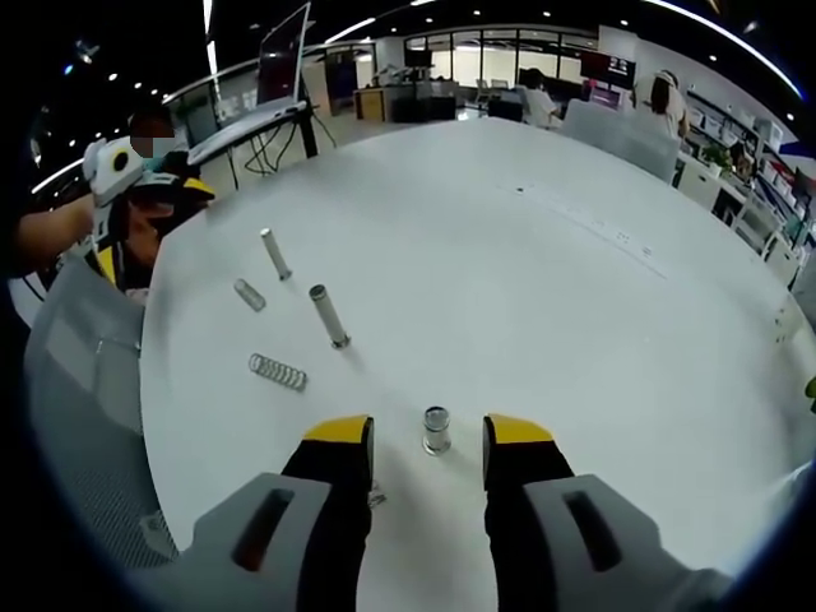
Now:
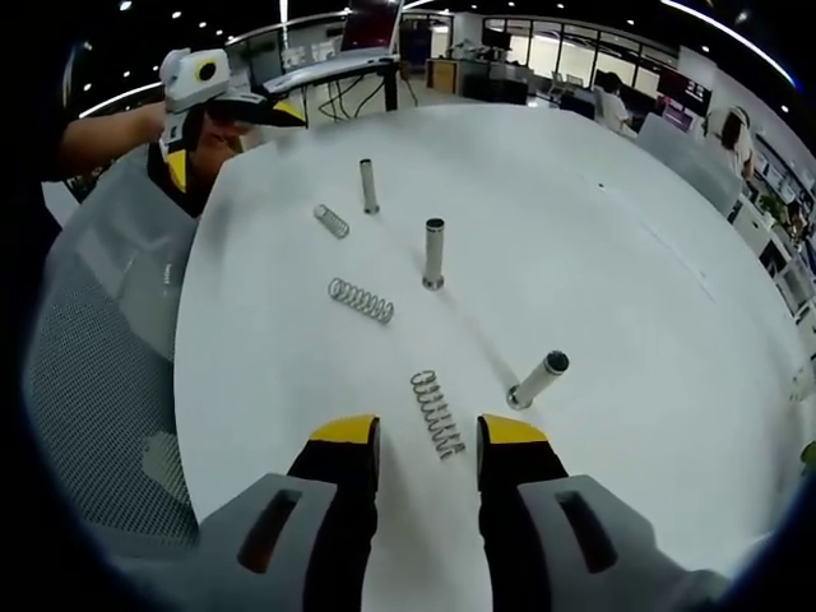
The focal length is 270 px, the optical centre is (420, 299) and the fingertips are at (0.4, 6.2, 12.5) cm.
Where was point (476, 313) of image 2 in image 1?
[383, 365]
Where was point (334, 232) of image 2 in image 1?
[253, 306]
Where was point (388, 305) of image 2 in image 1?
[300, 373]
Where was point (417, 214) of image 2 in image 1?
[331, 270]
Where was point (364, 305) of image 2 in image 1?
[281, 376]
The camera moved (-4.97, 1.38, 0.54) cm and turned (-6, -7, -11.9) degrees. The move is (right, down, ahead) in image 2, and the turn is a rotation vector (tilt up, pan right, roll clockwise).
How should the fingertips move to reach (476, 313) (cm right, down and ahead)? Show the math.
Same point in image 1: (383, 365)
Lens distortion: small
Without the rotation = (383, 365) rotated by (6, 7, 11.9) degrees = (407, 330)
Shift in x = 407 − 476 = -69 px
Pixels from centre = 407 − 420 = -13 px
Depth = (focal length × move right − pixels from centre × move ahead) ÷ shift = (270 × (-4.97) − (-13) × 0.54) ÷ (-69) = (-1341.9 − (-7.02)) ÷ (-69) = -1334.88 ÷ (-69) = 19.3 cm
Right of the camera = (x − centre x) × depth ÷ focal length = (476 − 420) × 19.3 ÷ 270 = 4.0 cm
Down from the camera = (y − centre y) × depth ÷ focal length = (313 − 299) × 19.3 ÷ 270 = 1.0 cm
Offset = (right, down, depth) − fingertips = (4.0, 1.0, 19.3) − (0.4, 6.2, 12.5) = (3.6, -5.2, 6.8) cm
If I closed now, would that point be between the fingertips? no
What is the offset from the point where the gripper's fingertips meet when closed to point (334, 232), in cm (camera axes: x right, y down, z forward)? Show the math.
Same point in image 1: (253, 306)
Lens distortion: too large to triangulate
Depth ≈ 24.1 cm
Right of the camera ≈ -8.1 cm
Down from the camera ≈ -6.3 cm
Offset = (right, down, depth) − fingertips = (-8.1, -6.3, 24.1) − (0.4, 6.2, 12.5) = (-8.5, -12.5, 11.6) cm
If I closed now, would that point be between the fingertips? no
